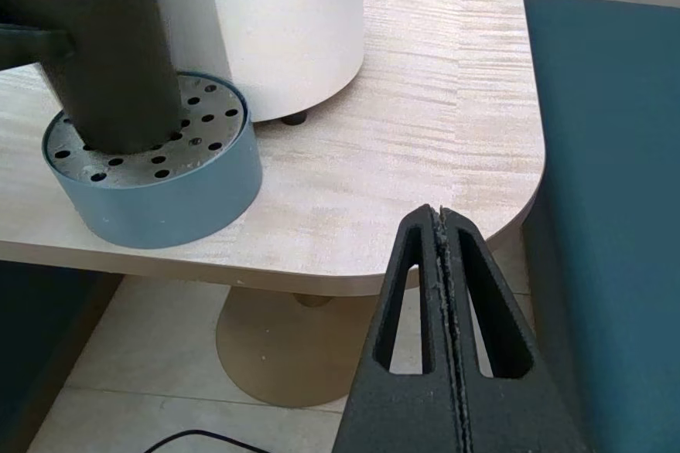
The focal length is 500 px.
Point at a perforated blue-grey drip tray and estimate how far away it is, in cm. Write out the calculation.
Location: (158, 196)
Endpoints: (68, 195), (254, 135)
Size in pixels = √((254 - 68)² + (195 - 135)²) = 195 px
True size ≈ 10.9 cm
Distance from the camera = focal length × true size / size in pixels = 500 × 10.9 / 195 = 27.9 cm
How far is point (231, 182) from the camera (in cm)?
30.1
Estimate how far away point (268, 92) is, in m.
0.350
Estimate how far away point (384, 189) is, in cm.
34.1
